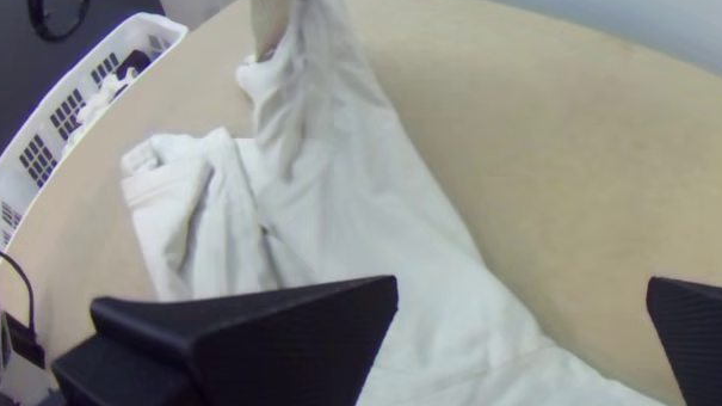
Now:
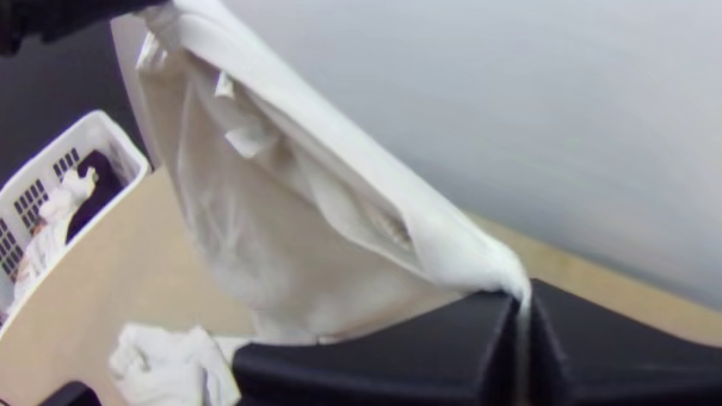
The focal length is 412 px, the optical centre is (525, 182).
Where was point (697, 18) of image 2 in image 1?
out of view
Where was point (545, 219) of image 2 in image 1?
[603, 13]
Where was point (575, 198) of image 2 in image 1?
out of view
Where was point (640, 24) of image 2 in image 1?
out of view
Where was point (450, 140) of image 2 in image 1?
out of view
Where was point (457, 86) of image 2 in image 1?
out of view
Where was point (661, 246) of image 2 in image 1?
out of view
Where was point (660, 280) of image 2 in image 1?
out of view
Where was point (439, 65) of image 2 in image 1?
out of view
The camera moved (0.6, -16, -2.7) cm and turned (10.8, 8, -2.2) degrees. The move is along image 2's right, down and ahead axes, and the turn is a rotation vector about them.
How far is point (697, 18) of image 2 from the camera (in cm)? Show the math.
Match in image 1: out of view, so can't triangulate
Depth ≈ 34.4 cm
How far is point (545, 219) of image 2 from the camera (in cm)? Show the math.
Match in image 1: (603, 13)
Lens distortion: too large to triangulate
Depth ≈ 53.8 cm
